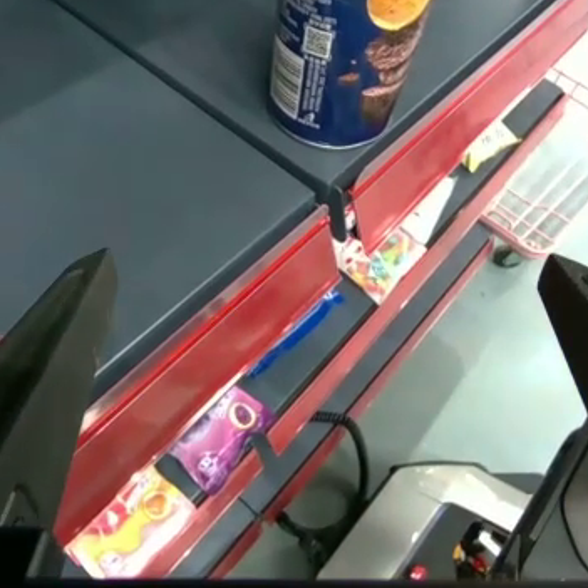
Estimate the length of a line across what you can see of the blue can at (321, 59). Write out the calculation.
Actual size ≈ 6.3 cm
Opposite edges: (273, 54), (408, 69)
Size in pixels = √((408 − 273)² + (69 − 54)²) = 136 px
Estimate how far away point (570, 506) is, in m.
0.36
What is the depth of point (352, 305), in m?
0.72
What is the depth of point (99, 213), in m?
0.24
